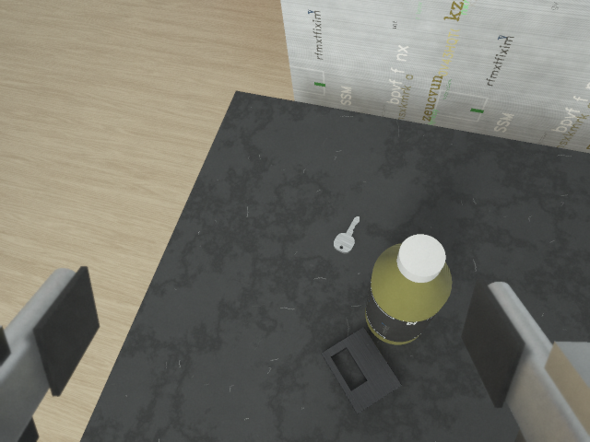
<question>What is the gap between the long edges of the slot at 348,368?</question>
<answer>1.8 centimetres.</answer>
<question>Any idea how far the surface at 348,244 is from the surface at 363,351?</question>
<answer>11.2 centimetres.</answer>
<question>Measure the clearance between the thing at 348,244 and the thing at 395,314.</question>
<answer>4.9 centimetres.</answer>
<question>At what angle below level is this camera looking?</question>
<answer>64°.</answer>
